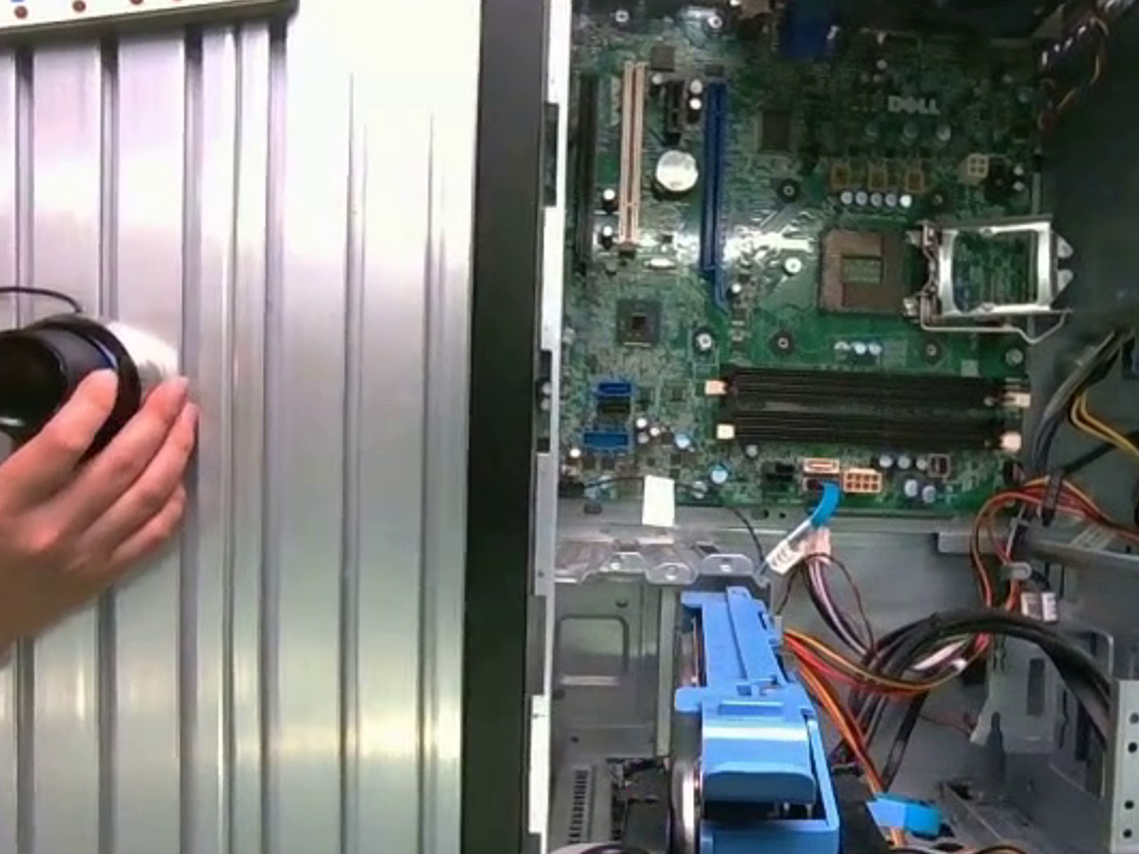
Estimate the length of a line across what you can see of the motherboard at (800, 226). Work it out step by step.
True size ~ 22.6 cm
Opposite edges: (788, 504), (809, 53)
Size in the image = sqrt((809 - 788)**2 + (504 - 53)**2) = 451 px
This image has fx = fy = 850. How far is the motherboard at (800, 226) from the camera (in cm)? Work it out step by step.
Depth = focal length * true size / size in the image = 850 * 22.6 / 451 = 42.6 cm
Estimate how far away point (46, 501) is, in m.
0.37
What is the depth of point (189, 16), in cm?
40.9
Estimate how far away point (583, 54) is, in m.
0.41
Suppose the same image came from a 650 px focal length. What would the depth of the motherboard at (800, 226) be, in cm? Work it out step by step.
Depth = focal length * true size / size in the image = 650 * 22.6 / 451 = 32.6 cm
